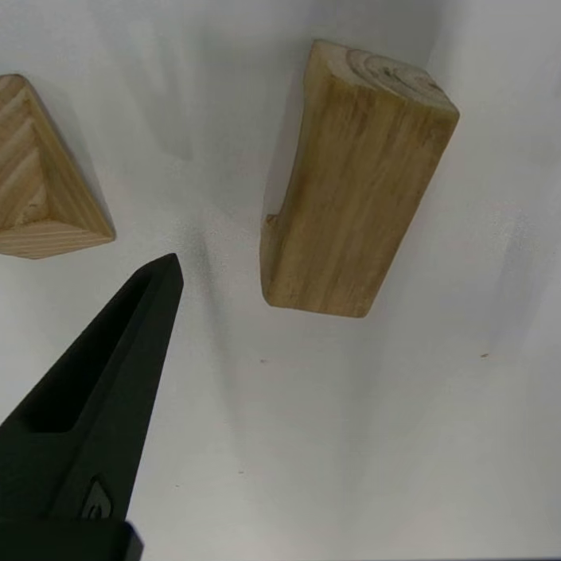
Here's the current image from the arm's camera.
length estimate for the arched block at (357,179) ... 6.6 cm
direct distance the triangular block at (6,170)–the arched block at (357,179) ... 8.0 cm
